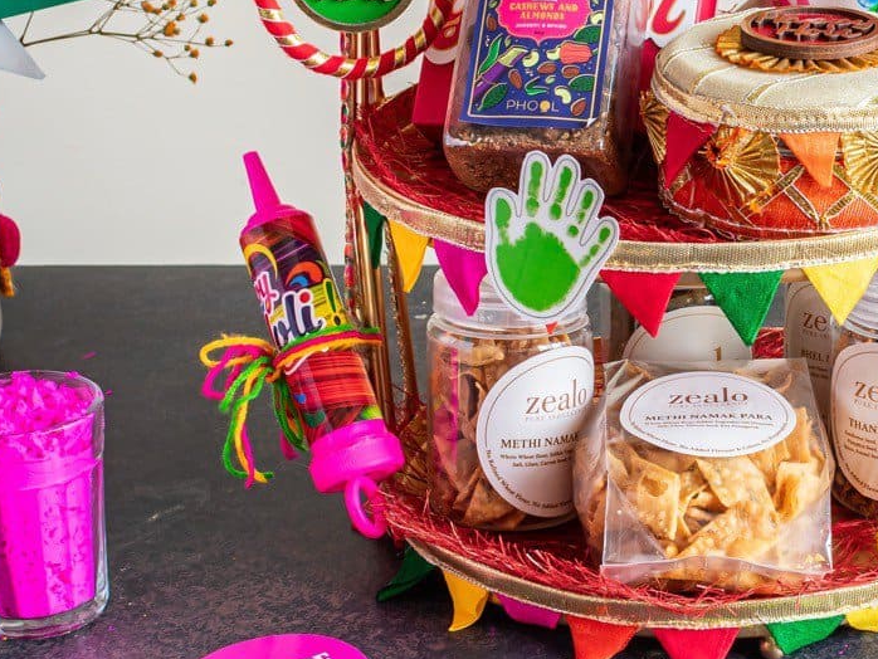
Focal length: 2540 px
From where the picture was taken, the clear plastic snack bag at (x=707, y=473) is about 98 cm away.
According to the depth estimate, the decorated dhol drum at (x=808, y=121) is 96 cm from the camera.
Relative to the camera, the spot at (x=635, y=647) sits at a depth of 103 cm.
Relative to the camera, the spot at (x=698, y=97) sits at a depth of 98 cm.
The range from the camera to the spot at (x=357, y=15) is 104 cm.
